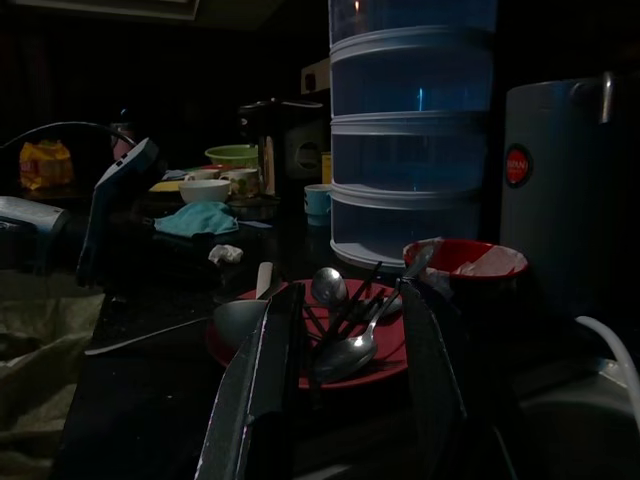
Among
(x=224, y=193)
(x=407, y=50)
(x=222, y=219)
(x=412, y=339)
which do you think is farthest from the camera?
(x=224, y=193)

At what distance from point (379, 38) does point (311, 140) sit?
0.439m

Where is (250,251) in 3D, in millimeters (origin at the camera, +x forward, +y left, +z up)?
(716, 126, -36)

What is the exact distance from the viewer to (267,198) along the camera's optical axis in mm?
995

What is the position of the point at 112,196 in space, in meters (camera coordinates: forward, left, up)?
(0.323, 0.169, 0.028)

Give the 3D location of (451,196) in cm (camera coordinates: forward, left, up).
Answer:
(57.2, -18.7, 5.0)

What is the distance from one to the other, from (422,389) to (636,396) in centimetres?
38.9

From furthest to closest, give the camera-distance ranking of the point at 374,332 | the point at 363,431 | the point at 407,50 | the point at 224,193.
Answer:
the point at 224,193, the point at 407,50, the point at 374,332, the point at 363,431

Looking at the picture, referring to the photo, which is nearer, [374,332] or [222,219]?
[374,332]

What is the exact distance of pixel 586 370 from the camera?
40.3 centimetres

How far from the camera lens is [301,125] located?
0.936 meters

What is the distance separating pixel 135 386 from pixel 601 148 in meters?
0.492

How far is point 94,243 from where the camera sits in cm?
33.2

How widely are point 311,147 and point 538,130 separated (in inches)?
23.60

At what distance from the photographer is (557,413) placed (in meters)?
0.370

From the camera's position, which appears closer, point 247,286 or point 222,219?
point 247,286

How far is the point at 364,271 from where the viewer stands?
0.608 meters

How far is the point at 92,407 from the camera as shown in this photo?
1.025ft

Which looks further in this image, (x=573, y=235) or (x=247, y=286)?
(x=247, y=286)

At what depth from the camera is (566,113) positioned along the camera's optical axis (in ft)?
1.311

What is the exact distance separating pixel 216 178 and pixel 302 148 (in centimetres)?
37.8

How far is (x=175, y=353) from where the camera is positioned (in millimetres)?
388
